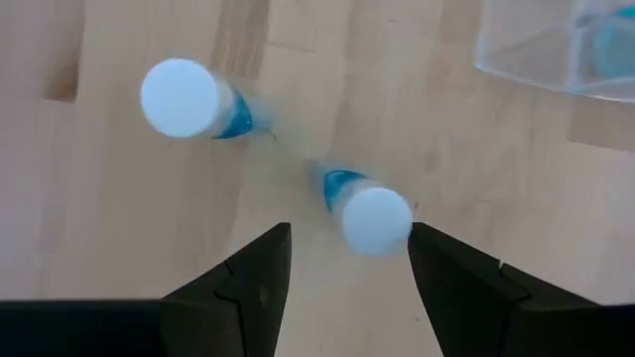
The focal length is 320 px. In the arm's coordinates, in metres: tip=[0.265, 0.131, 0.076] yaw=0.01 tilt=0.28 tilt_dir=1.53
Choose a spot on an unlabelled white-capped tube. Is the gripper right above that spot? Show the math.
Unlabelled white-capped tube: at (194, 105)
Going straight down, the gripper lands at: (349, 233)
Error right in the picture ≈ -0.047 m
Error up in the picture ≈ 0.040 m
Picture right, in the arm's axes = (cos(yaw), sin(yaw)) = (cos(0.01), sin(0.01)) = (1.000, 0.010)
Picture up, in the arm's axes = (-sin(yaw), cos(yaw)) = (-0.010, 1.000)
Move = error right × picture right + error up × picture up = -0.047 × (1.000, 0.010) + 0.040 × (-0.010, 1.000) = (-0.047, 0.040) m
Target = tip + move = (0.265, 0.131) + (-0.047, 0.040) = (0.218, 0.171) m
Length of the move = √((-0.047)² + 0.040²) = 0.062 m
Lined up (within 0.02 m)? 0.062 ≥ 0.02, so no
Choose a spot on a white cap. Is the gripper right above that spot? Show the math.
White cap: at (180, 87)
Going straight down, the gripper lands at: (349, 233)
Error right in the picture ≈ -0.051 m
Error up in the picture ≈ 0.046 m
Picture right, in the arm's axes = (cos(yaw), sin(yaw)) = (cos(0.01), sin(0.01)) = (1.000, 0.010)
Picture up, in the arm's axes = (-sin(yaw), cos(yaw)) = (-0.010, 1.000)
Move = error right × picture right + error up × picture up = -0.051 × (1.000, 0.010) + 0.046 × (-0.010, 1.000) = (-0.051, 0.045) m
Target = tip + move = (0.265, 0.131) + (-0.051, 0.045) = (0.214, 0.176) m
Length of the move = √((-0.051)² + 0.045²) = 0.068 m
Lined up (within 0.02 m)? 0.068 ≥ 0.02, so no
